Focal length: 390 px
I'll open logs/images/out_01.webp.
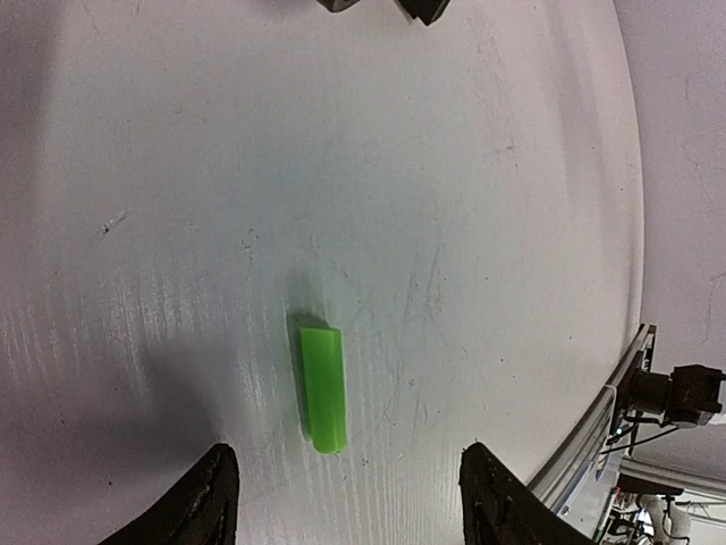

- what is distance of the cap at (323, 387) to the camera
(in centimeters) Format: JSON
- {"estimate_cm": 11.0}
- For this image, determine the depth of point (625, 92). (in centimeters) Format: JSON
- {"estimate_cm": 46.8}
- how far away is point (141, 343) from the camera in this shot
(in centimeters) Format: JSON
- {"estimate_cm": 8.4}
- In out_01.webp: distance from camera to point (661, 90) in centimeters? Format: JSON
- {"estimate_cm": 50.1}
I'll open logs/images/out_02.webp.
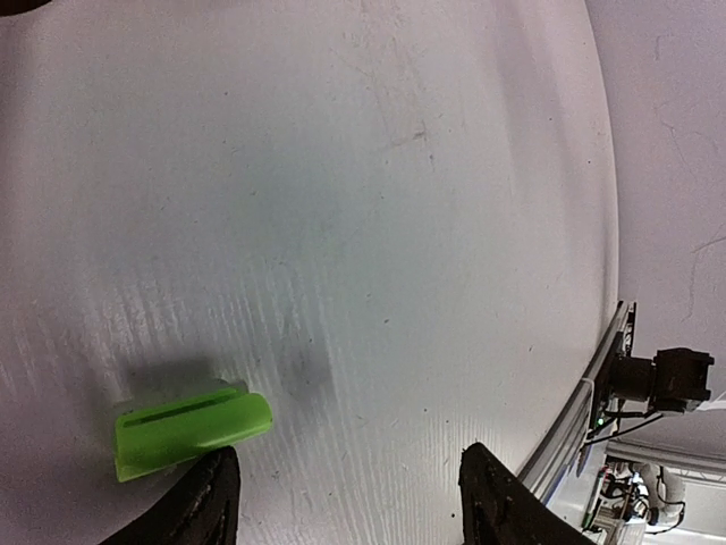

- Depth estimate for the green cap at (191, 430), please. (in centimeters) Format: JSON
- {"estimate_cm": 7.8}
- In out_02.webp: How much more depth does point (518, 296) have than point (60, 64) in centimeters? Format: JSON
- {"estimate_cm": 16.1}
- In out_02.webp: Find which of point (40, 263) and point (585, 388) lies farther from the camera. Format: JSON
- {"estimate": "point (585, 388)"}
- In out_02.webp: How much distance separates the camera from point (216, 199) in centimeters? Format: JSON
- {"estimate_cm": 9.2}
